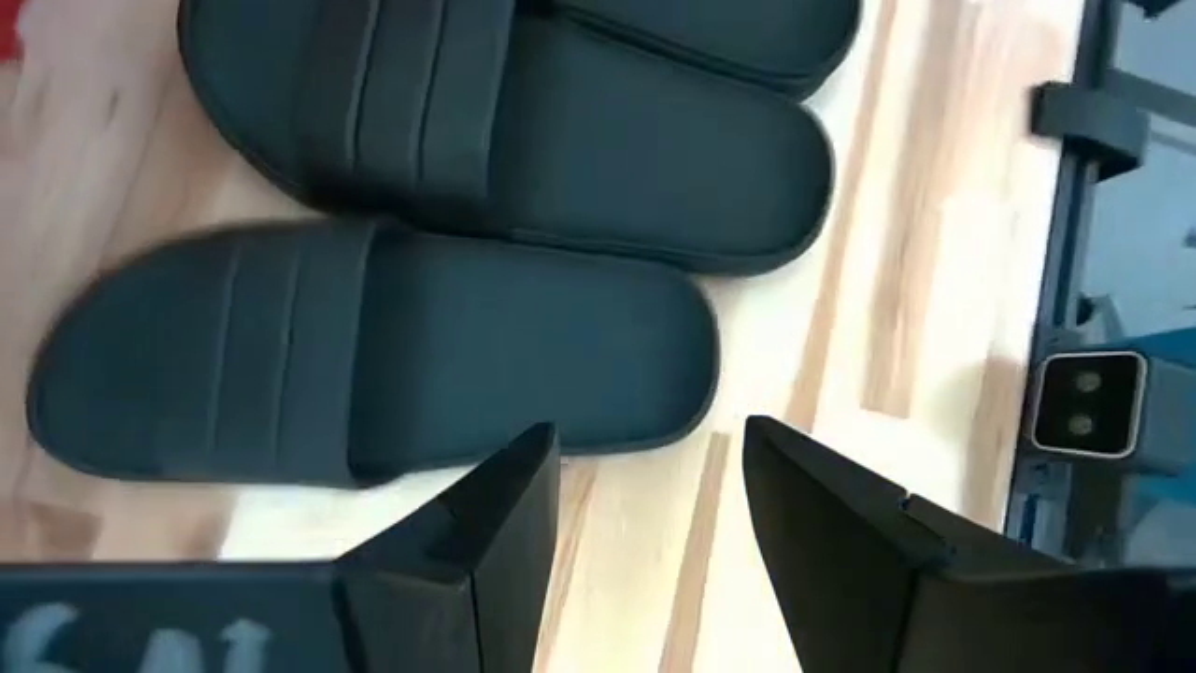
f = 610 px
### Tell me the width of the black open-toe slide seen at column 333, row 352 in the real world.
About 9.1 centimetres.

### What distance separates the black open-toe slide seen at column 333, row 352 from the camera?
About 19.3 centimetres.

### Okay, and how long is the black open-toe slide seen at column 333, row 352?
About 24.6 centimetres.

